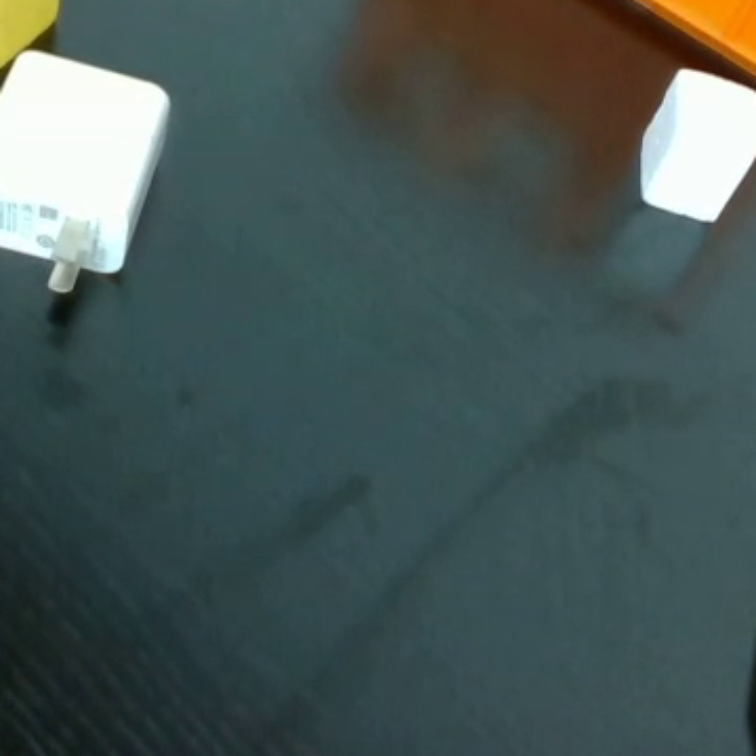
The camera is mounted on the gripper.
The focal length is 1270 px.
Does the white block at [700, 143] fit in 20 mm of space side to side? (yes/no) No.
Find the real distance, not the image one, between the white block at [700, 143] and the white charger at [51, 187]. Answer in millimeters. 203 mm.
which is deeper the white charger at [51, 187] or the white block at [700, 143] The white block.
